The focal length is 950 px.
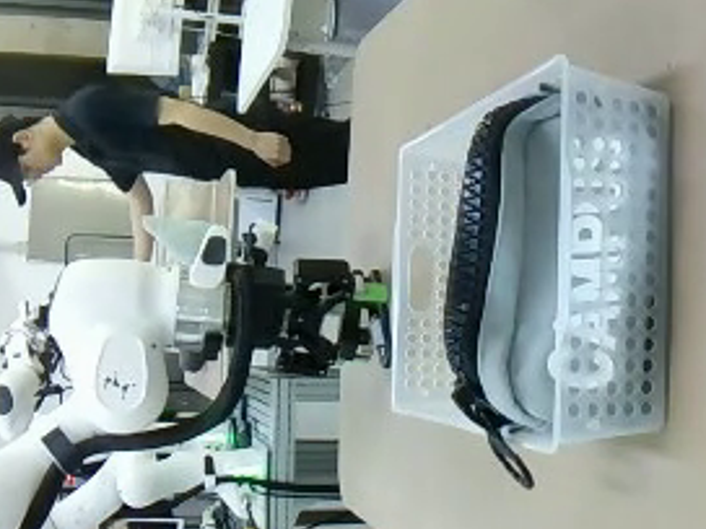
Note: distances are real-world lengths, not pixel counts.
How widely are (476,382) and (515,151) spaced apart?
0.13 metres

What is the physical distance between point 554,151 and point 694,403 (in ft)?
0.56

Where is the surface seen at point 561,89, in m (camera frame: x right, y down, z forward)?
(0.108, -0.093, 0.484)

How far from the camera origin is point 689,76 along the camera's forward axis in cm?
52.5

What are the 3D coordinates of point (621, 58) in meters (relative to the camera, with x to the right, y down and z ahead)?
(0.180, -0.143, 0.620)

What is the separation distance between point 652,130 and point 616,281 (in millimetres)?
93

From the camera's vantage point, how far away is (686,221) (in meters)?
0.53

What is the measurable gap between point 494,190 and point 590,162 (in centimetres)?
5.9

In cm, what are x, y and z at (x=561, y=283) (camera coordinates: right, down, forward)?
(10.7, 0.9, 47.9)

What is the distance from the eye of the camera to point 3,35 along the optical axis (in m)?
5.08

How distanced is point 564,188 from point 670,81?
5.05 inches

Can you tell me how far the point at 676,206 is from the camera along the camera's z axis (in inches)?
21.17

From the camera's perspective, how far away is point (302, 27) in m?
1.86

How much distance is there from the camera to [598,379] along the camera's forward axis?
1.607ft

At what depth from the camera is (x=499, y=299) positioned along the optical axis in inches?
20.90

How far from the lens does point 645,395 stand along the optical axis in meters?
0.51

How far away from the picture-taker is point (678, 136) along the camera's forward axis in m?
0.54
